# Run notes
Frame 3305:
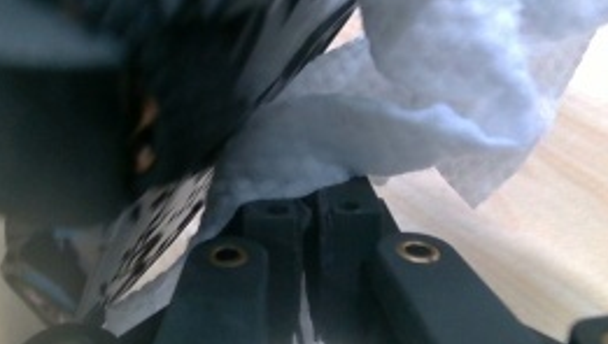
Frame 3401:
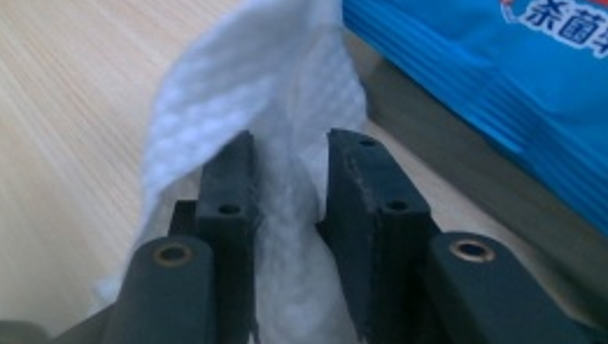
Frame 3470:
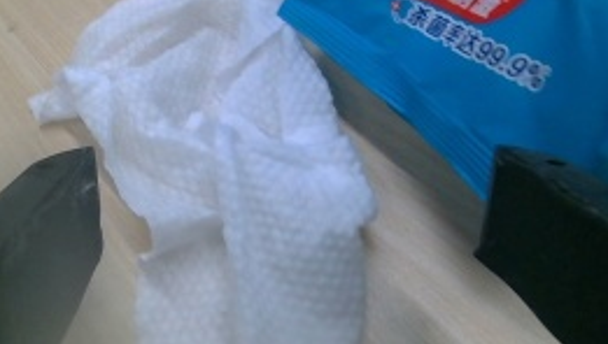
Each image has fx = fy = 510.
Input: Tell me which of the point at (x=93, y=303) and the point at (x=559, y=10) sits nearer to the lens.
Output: The point at (x=559, y=10)
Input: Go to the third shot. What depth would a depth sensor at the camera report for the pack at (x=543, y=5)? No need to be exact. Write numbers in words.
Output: Twelve centimetres
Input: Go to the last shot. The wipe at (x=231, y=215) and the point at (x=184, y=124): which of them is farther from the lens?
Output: The point at (x=184, y=124)
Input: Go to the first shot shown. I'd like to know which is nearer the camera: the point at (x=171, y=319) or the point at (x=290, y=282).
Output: The point at (x=171, y=319)
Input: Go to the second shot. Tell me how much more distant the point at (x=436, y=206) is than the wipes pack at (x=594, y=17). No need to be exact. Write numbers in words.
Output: Three centimetres
